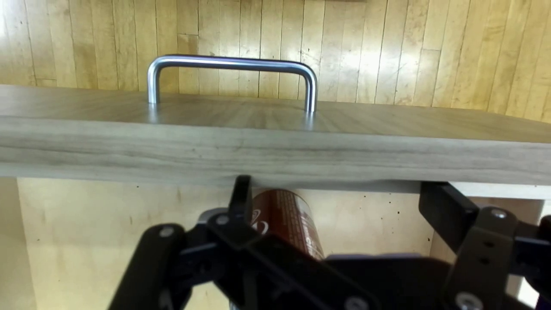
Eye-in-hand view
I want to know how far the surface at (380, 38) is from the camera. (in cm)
93.3 centimetres.
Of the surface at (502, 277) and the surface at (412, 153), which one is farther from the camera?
The surface at (412, 153).
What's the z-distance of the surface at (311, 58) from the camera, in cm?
93.9 centimetres.
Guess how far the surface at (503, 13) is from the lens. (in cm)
92.4 centimetres.
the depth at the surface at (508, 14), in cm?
92.5 centimetres.
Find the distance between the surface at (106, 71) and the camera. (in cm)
92.4 centimetres.
